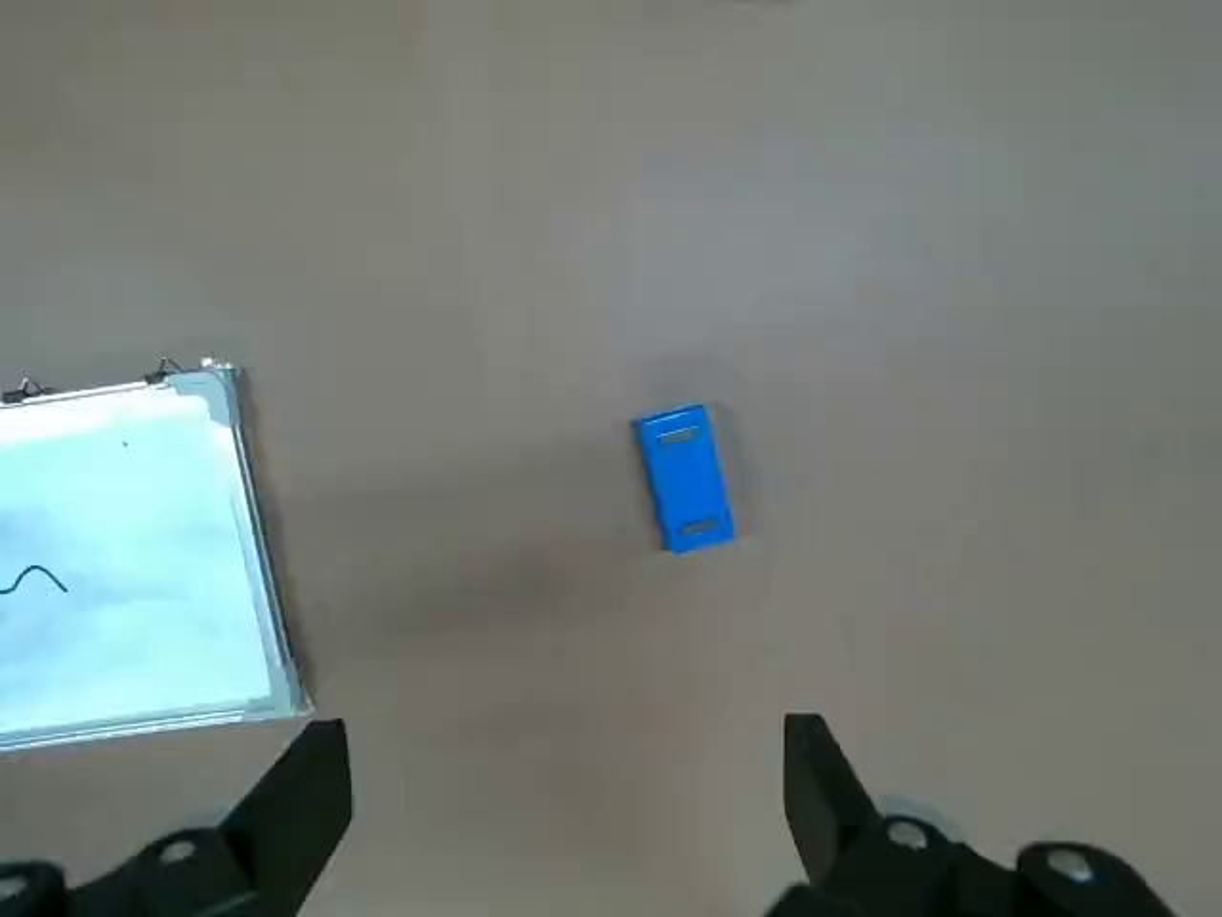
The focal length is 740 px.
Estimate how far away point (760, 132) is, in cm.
55.6
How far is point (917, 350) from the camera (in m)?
0.577
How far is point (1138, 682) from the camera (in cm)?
61.1
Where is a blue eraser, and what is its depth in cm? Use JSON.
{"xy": [676, 438], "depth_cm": 56.2}
